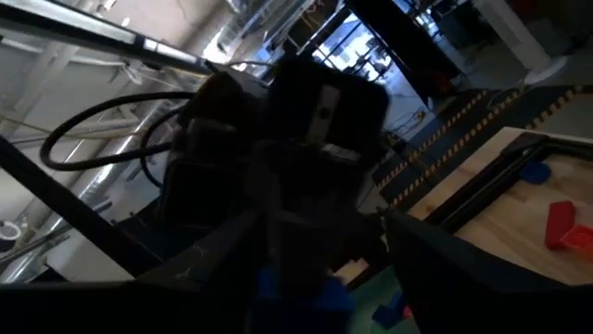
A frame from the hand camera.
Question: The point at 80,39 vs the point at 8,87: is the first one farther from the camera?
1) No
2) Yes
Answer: 1

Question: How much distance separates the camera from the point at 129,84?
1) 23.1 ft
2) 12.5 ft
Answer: 2

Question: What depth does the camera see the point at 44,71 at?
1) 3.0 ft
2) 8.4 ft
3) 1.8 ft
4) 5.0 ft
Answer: 2

